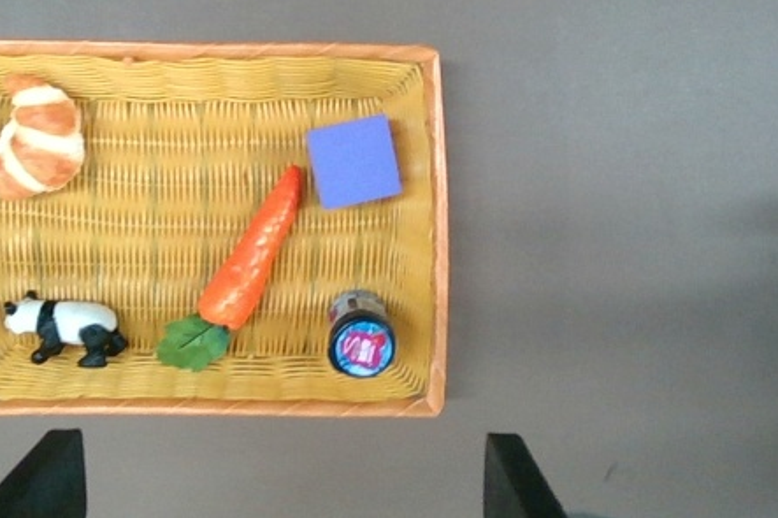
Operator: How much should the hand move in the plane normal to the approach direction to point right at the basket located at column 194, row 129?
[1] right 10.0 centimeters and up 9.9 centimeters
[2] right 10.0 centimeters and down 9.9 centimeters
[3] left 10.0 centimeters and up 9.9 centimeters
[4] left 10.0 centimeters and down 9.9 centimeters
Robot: [3] left 10.0 centimeters and up 9.9 centimeters
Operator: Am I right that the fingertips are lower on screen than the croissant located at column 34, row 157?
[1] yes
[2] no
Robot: [1] yes
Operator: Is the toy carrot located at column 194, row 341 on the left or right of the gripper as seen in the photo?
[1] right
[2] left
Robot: [2] left
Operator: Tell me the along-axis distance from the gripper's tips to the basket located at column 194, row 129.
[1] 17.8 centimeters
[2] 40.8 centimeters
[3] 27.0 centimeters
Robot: [2] 40.8 centimeters
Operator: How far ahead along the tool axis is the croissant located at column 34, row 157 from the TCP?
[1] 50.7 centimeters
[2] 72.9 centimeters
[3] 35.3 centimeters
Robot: [3] 35.3 centimeters
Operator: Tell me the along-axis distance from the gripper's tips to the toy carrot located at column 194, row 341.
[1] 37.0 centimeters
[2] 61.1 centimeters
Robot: [1] 37.0 centimeters
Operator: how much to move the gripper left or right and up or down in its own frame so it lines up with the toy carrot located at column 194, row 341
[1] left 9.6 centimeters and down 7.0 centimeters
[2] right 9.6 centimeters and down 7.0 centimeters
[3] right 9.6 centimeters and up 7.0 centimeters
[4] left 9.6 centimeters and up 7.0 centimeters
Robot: [1] left 9.6 centimeters and down 7.0 centimeters
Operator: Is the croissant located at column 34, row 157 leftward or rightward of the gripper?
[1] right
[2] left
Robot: [2] left
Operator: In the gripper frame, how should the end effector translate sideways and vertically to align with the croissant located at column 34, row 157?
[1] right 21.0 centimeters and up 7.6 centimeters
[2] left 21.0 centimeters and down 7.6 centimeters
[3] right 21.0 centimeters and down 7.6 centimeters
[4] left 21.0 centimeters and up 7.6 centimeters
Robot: [4] left 21.0 centimeters and up 7.6 centimeters
